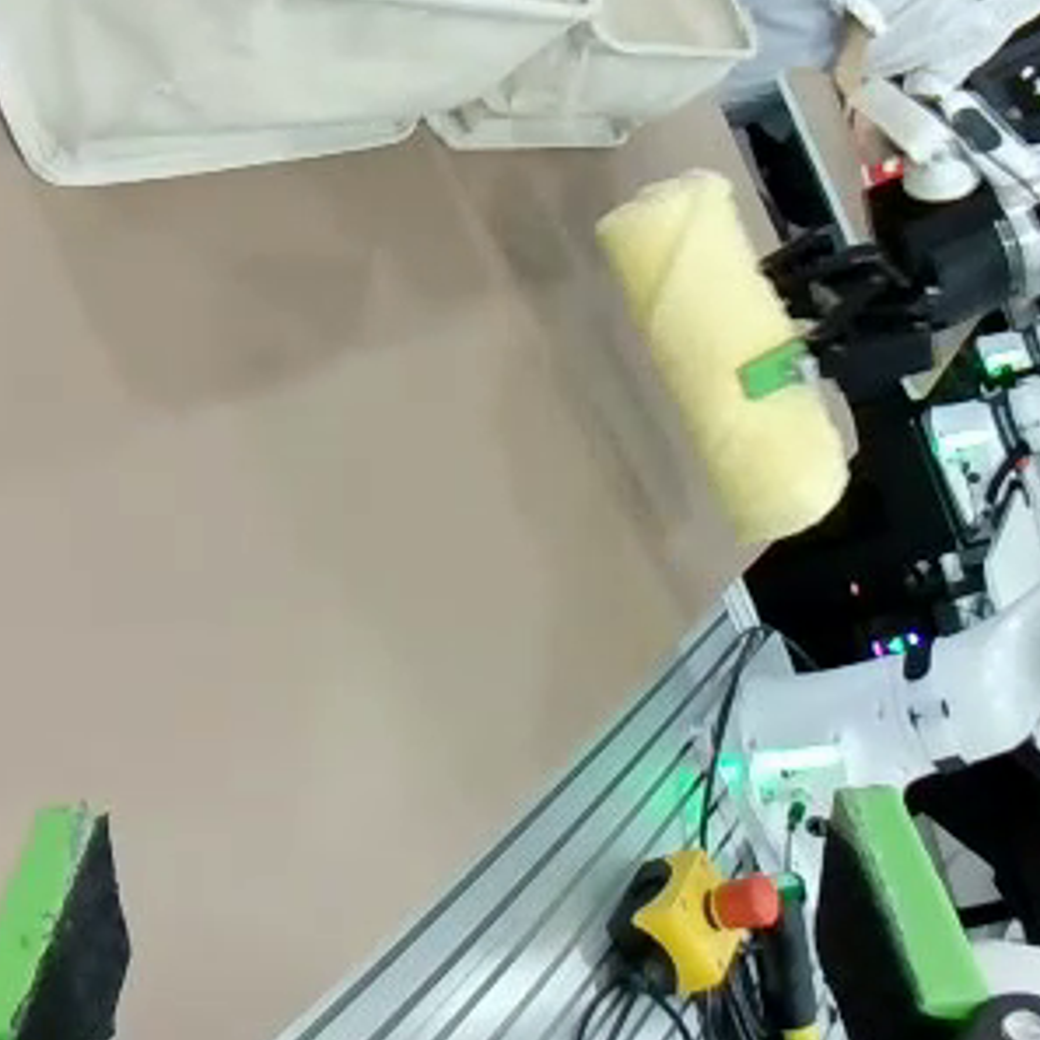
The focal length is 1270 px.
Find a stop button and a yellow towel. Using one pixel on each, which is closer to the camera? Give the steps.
Stop button: pixel (684, 915), depth: about 82.6 cm
Yellow towel: pixel (723, 358), depth: about 69.4 cm
Depths: 69.4 < 82.6
Closer to the camera: yellow towel
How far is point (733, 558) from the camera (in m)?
0.843
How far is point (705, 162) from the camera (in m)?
1.095
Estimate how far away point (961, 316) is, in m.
0.676
